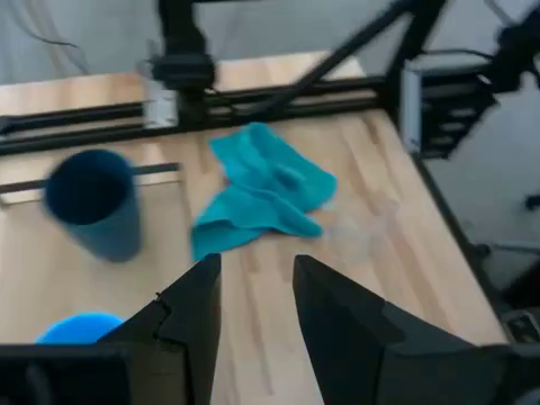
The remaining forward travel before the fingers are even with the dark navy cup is 25.7 cm.
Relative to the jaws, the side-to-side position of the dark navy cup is 14.9 cm left.
